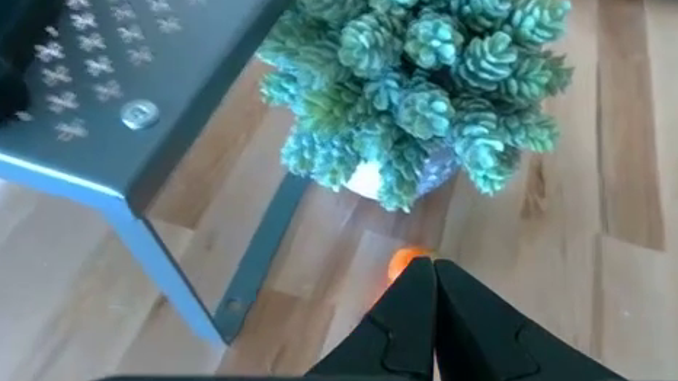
A string stretched from the surface at <309, 215> to the surface at <422, 215> would measure 6.6 cm.
The depth of the surface at <210, 341> is 23.2 cm.
The range from the camera to the surface at <345, 175> is 21.1 cm.
Measured point to point, the surface at <210, 341> and the surface at <448, 165> are 15.0 cm apart.
From the camera's viewpoint, the farther of the surface at <389, 9> and the surface at <448, 165> is the surface at <448, 165>.
